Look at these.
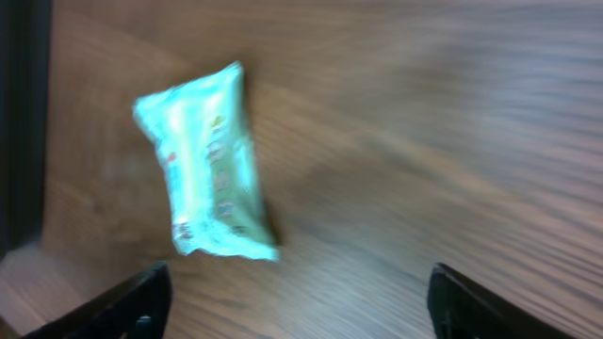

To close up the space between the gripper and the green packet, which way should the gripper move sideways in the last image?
left
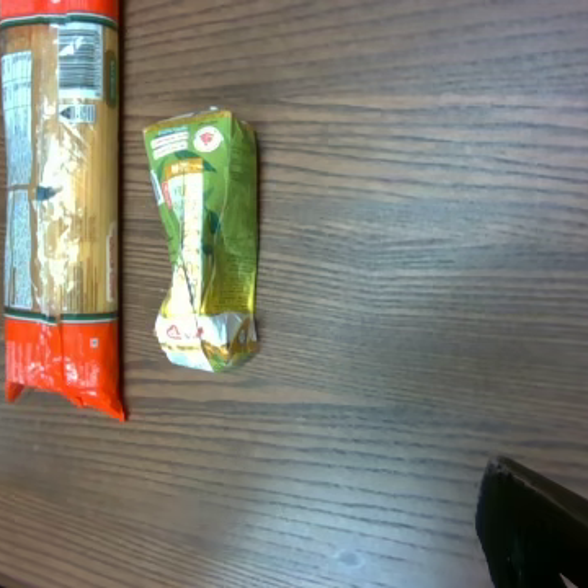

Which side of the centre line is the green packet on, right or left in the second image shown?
left
